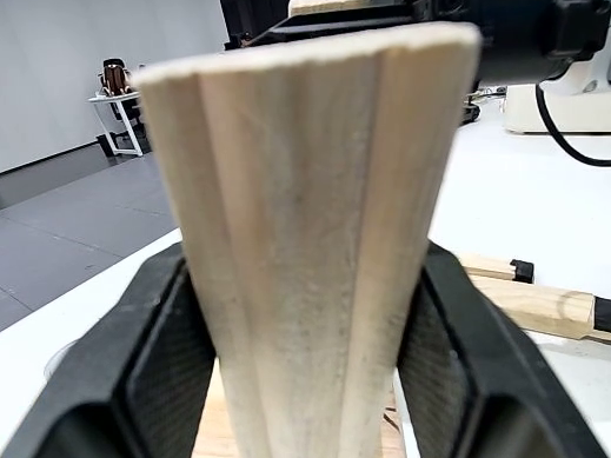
1. From this vantage point, how far off is the spot at pixel (x=39, y=316) in centimetres?
Somewhere near 41.8 cm.
2. From this vantage point, how far off is the spot at pixel (x=539, y=299) in centimetres?
I'd estimate 26.2 cm.
3. Determine whether the spot at pixel (x=360, y=316) is positioned at a distance of less than 3 cm from the camera.
Nope
4. Find the distance between the spot at pixel (x=20, y=338) and the spot at pixel (x=39, y=316). Give it in centimetres.
That's roughly 3.7 cm.
5. The spot at pixel (x=515, y=306) is how far from the spot at pixel (x=402, y=334) in centimetres?
Estimated: 24.1 cm.
6. Let me know the depth of the spot at pixel (x=20, y=338). Give it in centimetres.
38.5 cm.
7. Tell me the distance from the camera to the spot at pixel (x=515, y=306). Give it in centimetres.
I'd estimate 26.2 cm.
8. Give me the depth of the spot at pixel (x=314, y=400). Give it in centimetres.
7.5 cm or so.
